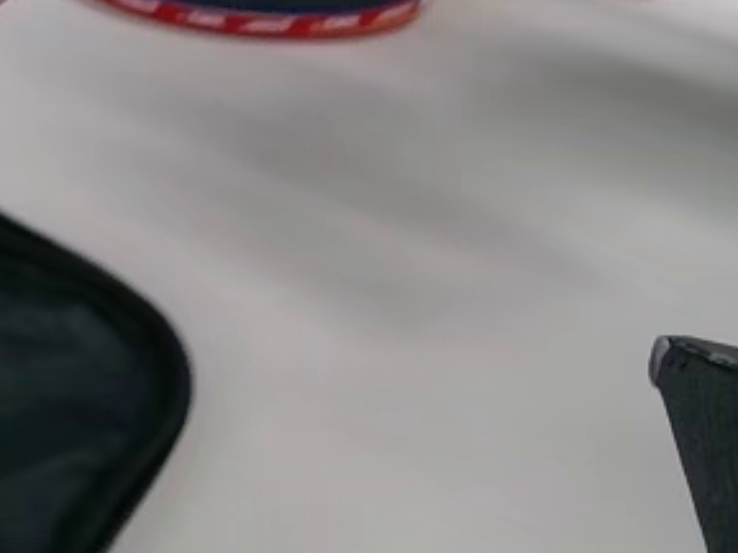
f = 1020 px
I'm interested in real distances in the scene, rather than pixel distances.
Query: How long would a straight line from the point at 354,390 to the point at 336,285 be? Answer in a sentence.
Result: The segment joining the point at 354,390 and the point at 336,285 has a length of 35 mm.
Query: How far is the point at 108,124 from me, looking through this camera? Answer in a sentence.
Result: The distance from the camera to the point at 108,124 is 307 mm.
Query: What's the 3D distance the point at 55,288 to the point at 142,19? Answer in a sentence.
Result: A straight line from the point at 55,288 to the point at 142,19 would be 141 mm long.
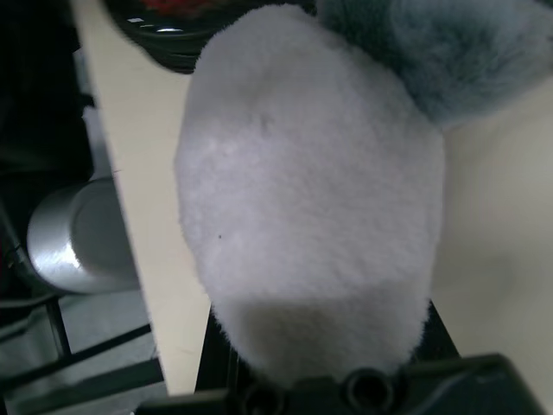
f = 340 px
Query: How long would a straight line from the point at 229,373 to the point at 253,322 be? Answer in a sentence.
Result: The segment joining the point at 229,373 and the point at 253,322 has a length of 16 mm.
Query: How far is the point at 419,309 from me, looking through this camera? Answer in a sentence.
Result: The distance from the camera to the point at 419,309 is 64 mm.
Query: What's the 3D distance the point at 532,144 to the point at 419,309? Answer in a sentence.
Result: A straight line from the point at 532,144 to the point at 419,309 would be 104 mm long.
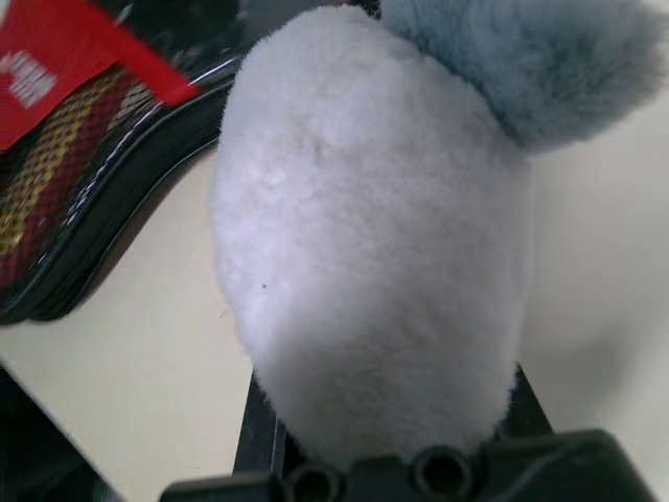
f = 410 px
Query: How long would a straight line from the point at 381,51 to the point at 456,199 be? Answer in a sentence.
Result: The segment joining the point at 381,51 and the point at 456,199 has a length of 25 mm.
Query: How far is the point at 174,151 from me, looking through this camera? Answer in a sentence.
Result: The distance from the camera to the point at 174,151 is 149 mm.
Query: What's the 3D distance the point at 174,151 to the point at 440,276? Answer in a sentence.
Result: A straight line from the point at 174,151 to the point at 440,276 would be 123 mm long.
